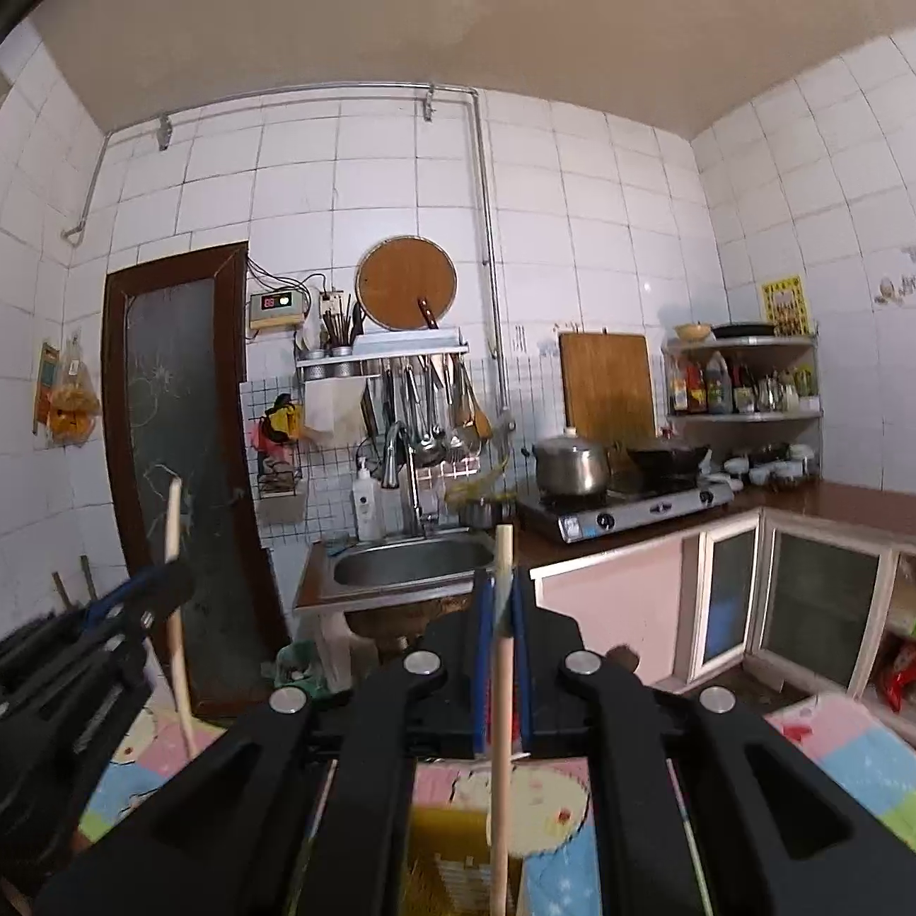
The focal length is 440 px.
The pot located at (574, 467) is roughly 0.2 metres across.
From the viewpoint of this photo, the gas stove is 1.3 metres away.
A string stretched from the pot located at (574, 467) to the gas stove located at (624, 508) would measure 0.2 metres.
